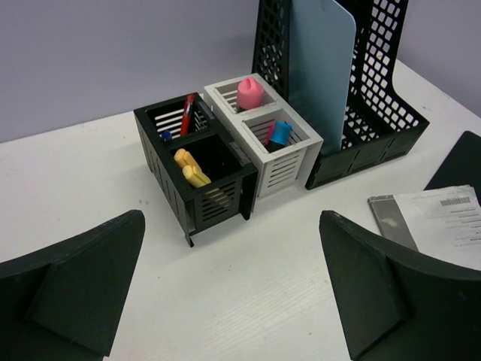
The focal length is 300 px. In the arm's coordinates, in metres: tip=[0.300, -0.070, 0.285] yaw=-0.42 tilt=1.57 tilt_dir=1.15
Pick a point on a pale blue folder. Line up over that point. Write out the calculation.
Pale blue folder: pixel (323, 26)
Going straight down, the gripper lands at: (223, 340)
Error right in the picture ≈ 0.110 m
Error up in the picture ≈ 0.304 m
Picture right, in the arm's axes = (cos(yaw), sin(yaw)) = (cos(-0.42), sin(-0.42)) = (0.913, -0.408)
Picture up, in the arm's axes = (-sin(yaw), cos(yaw)) = (0.408, 0.913)
Move = error right × picture right + error up × picture up = 0.110 × (0.913, -0.408) + 0.304 × (0.408, 0.913) = (0.224, 0.233) m
New position = tip + move = (0.300, -0.070) + (0.224, 0.233) = (0.524, 0.163) m
Distance to move = √(0.224² + 0.233²) = 0.323 m
Lined up before the move (within 0.02 m)? 0.323 ≥ 0.02, so no
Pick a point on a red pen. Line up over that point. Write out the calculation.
Red pen: pixel (188, 107)
Going straight down, the gripper lands at: (223, 340)
Error right in the picture ≈ -0.068 m
Error up in the picture ≈ 0.299 m
Picture right, in the arm's axes = (cos(yaw), sin(yaw)) = (cos(-0.42), sin(-0.42)) = (0.913, -0.408)
Picture up, in the arm's axes = (-sin(yaw), cos(yaw)) = (0.408, 0.913)
Move = error right × picture right + error up × picture up = -0.068 × (0.913, -0.408) + 0.299 × (0.408, 0.913) = (0.060, 0.301) m
New position = tip + move = (0.300, -0.070) + (0.060, 0.301) = (0.360, 0.231) m
Distance to move = √(0.060² + 0.301²) = 0.307 m
Lined up before the move (within 0.02 m)? 0.307 ≥ 0.02, so no
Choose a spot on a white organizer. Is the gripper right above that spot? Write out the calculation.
White organizer: pixel (284, 167)
Going straight down, the gripper lands at: (223, 340)
Error right in the picture ≈ 0.084 m
Error up in the picture ≈ 0.225 m
Picture right, in the arm's axes = (cos(yaw), sin(yaw)) = (cos(-0.42), sin(-0.42)) = (0.913, -0.408)
Picture up, in the arm's axes = (-sin(yaw), cos(yaw)) = (0.408, 0.913)
Move = error right × picture right + error up × picture up = 0.084 × (0.913, -0.408) + 0.225 × (0.408, 0.913) = (0.168, 0.171) m
New position = tip + move = (0.300, -0.070) + (0.168, 0.171) = (0.468, 0.101) m
Distance to move = √(0.168² + 0.171²) = 0.240 m
Lined up (within 0.02 m)? 0.240 ≥ 0.02, so no
